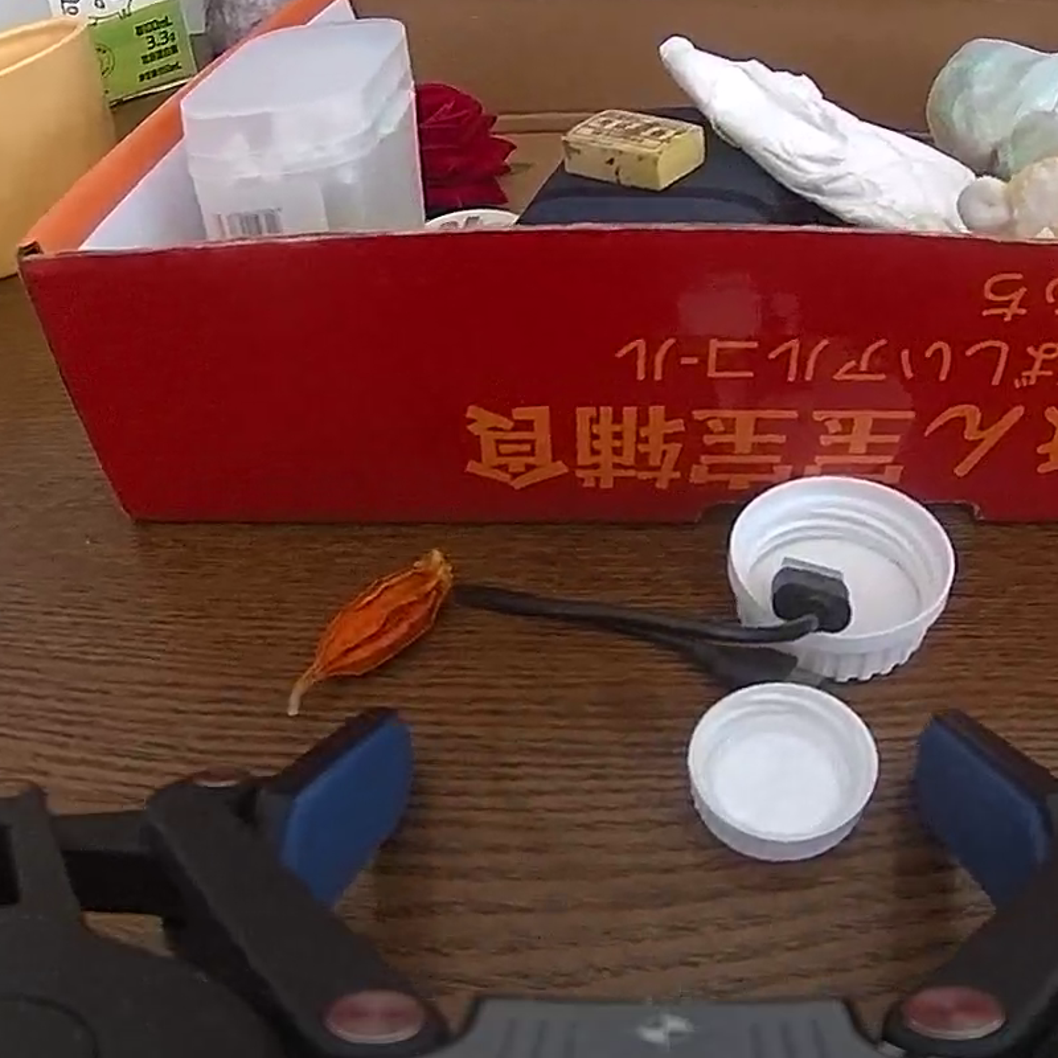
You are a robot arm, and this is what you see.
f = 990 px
Question: Scanning the image like a line of Arabic text, which would you come to first, the dried orange flower seen at (x=384, y=628) or the small white cap seen at (x=780, y=787)?
Answer: The small white cap.

Question: Which way, right or left, should the view swing so the shot moves off the dried orange flower seen at (x=384, y=628) and onto the small white cap seen at (x=780, y=787)?
Answer: Right.

